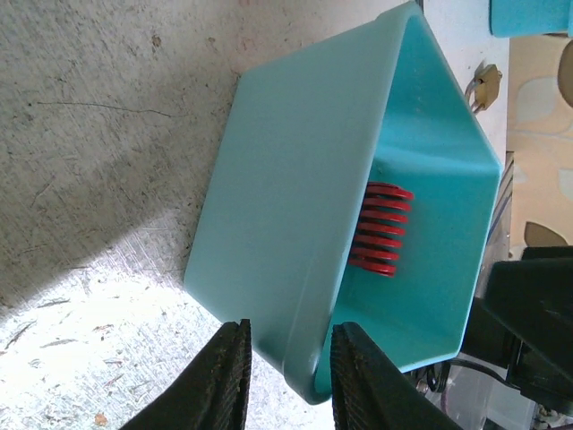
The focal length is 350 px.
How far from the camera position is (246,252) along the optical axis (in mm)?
114

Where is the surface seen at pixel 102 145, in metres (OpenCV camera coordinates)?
(-0.059, -0.023, 0.108)

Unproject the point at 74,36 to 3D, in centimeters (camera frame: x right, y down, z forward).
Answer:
(-6.2, -5.2, 9.7)

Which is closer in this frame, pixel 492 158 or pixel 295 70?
pixel 295 70

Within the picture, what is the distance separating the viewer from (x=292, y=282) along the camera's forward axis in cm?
9.7

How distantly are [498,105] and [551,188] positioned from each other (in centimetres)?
21.2

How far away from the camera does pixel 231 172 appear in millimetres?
129

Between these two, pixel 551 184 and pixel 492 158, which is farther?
pixel 551 184

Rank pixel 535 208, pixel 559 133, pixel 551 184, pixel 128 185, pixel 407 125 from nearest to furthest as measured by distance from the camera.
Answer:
pixel 128 185, pixel 407 125, pixel 559 133, pixel 551 184, pixel 535 208

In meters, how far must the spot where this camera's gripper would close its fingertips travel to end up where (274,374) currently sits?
0.108

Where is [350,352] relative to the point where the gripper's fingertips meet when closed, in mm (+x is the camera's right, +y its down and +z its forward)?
(12, -4, -18)

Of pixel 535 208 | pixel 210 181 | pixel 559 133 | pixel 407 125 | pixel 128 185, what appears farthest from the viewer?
pixel 535 208

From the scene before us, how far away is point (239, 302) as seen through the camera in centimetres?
11.0

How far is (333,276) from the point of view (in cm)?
8.9

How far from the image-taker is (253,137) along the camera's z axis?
125 millimetres

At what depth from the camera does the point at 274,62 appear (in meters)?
0.126

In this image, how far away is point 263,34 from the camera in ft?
0.479

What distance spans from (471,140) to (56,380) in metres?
0.189

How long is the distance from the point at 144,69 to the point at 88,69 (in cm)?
1.7

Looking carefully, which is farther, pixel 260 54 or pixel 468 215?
pixel 468 215

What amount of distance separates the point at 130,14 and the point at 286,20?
7.1 centimetres

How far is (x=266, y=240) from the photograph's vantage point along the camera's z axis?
109mm

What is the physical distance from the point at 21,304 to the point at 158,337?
4.8 cm

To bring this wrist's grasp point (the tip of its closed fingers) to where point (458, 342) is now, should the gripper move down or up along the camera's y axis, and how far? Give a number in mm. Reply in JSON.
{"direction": "down", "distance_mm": 34}

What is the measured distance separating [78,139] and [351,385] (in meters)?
0.101

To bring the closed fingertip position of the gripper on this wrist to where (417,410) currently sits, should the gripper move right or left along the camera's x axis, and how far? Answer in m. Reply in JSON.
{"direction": "right", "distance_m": 0.019}

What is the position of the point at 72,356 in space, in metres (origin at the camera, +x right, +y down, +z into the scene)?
(-0.071, 0.044, 0.111)
